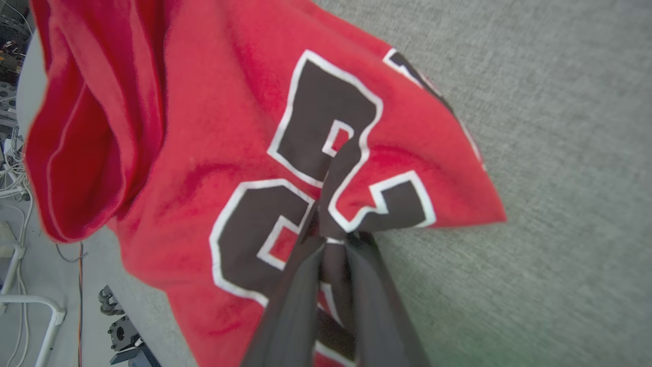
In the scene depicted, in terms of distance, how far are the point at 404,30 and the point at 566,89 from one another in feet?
0.168

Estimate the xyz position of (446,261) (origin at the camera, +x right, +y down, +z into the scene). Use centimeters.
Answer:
(3.8, 2.5, 7.7)

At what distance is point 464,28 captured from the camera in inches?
3.05

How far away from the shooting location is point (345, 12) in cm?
9.6

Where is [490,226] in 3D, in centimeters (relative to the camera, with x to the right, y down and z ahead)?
(4.8, 1.3, 7.2)

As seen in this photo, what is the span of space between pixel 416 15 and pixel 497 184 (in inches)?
2.45

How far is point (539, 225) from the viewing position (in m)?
0.066

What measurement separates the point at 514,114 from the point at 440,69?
2.6 centimetres

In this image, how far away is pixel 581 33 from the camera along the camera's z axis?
2.56 inches

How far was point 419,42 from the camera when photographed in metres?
0.083

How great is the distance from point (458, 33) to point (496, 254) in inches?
2.70

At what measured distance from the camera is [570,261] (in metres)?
0.062

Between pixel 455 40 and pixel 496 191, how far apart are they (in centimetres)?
4.9

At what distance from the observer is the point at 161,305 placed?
0.143 metres

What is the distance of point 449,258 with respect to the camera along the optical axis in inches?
3.03

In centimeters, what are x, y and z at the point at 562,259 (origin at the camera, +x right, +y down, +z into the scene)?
(6.2, 2.0, 6.3)

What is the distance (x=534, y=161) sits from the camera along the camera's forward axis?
0.067 meters
